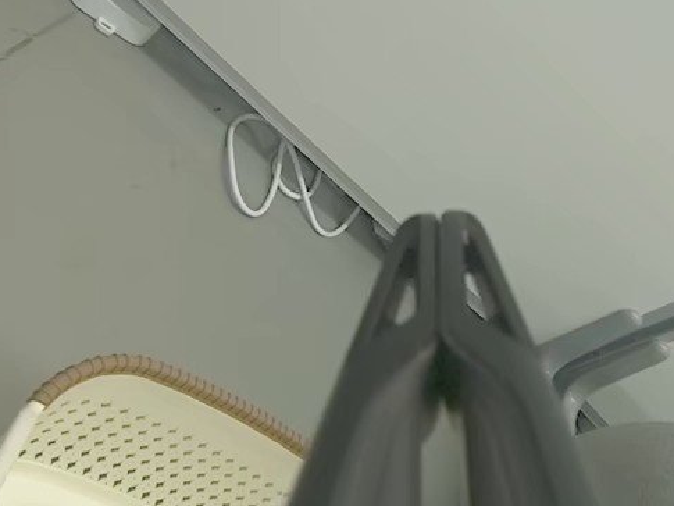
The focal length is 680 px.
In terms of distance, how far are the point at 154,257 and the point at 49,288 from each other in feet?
0.346

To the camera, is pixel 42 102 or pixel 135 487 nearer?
pixel 135 487

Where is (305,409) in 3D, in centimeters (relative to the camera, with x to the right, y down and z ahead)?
(-2.9, 16.0, 73.1)

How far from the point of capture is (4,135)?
0.629m

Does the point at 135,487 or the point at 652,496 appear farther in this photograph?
the point at 652,496

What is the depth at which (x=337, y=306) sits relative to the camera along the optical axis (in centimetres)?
83.1

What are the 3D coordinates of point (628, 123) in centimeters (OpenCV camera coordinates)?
(31.5, -13.9, 68.2)

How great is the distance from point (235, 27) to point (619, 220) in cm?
49.1

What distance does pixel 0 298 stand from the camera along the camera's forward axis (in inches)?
22.48

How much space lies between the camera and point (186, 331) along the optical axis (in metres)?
0.675

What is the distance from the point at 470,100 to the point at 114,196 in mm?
368

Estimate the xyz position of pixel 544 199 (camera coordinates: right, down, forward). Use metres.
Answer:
(0.248, -0.062, 0.780)

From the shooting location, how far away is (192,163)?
76.9 centimetres

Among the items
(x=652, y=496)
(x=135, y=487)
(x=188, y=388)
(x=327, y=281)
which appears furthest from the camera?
(x=327, y=281)

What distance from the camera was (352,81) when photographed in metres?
0.730

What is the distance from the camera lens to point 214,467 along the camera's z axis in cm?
52.4

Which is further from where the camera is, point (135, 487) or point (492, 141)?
point (492, 141)

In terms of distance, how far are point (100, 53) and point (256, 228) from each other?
0.246m

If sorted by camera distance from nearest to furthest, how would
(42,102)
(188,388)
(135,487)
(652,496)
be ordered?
(188,388) → (135,487) → (652,496) → (42,102)

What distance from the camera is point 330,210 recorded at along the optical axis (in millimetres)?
902

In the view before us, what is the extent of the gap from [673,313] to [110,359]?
0.723 metres

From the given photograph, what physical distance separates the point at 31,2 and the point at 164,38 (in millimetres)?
153

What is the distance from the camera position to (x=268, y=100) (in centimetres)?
77.4
